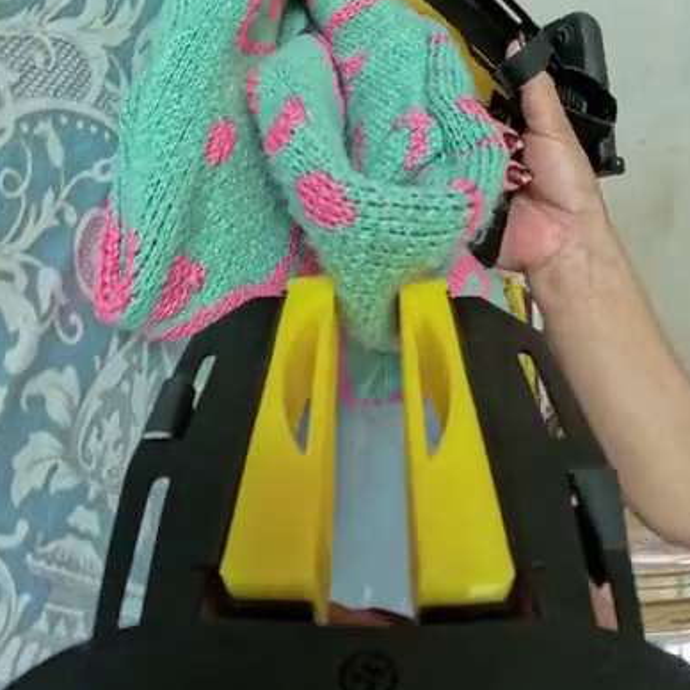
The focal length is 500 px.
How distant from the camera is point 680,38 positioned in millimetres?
864

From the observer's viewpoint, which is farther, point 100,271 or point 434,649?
point 100,271

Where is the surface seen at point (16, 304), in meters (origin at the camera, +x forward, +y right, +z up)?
(0.203, -0.153, 0.016)

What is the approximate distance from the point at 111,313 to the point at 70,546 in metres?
0.123

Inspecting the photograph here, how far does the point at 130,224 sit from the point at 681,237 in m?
1.699

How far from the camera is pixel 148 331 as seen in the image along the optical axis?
0.266 metres

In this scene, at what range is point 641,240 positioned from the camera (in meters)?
1.438

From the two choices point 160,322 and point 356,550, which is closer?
point 160,322

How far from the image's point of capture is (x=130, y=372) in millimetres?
277

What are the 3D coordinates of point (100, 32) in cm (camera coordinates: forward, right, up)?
(23.6, -14.6, 17.8)

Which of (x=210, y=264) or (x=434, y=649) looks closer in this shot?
(x=434, y=649)

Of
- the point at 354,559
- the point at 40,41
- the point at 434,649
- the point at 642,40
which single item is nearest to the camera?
the point at 434,649

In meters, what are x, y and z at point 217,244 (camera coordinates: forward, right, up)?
(0.266, -0.070, 0.055)

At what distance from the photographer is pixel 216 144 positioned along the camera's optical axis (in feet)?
0.817

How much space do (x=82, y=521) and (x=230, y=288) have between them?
15.0 cm

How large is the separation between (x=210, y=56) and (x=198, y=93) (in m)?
0.026

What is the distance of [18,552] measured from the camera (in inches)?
7.66

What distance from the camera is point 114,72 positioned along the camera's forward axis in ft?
0.826

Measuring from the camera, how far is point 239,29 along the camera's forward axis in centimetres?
25.8

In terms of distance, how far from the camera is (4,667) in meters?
0.171

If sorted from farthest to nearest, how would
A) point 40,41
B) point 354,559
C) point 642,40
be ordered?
point 642,40, point 354,559, point 40,41

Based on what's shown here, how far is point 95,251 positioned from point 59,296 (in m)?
0.036

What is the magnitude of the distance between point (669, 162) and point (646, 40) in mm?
397
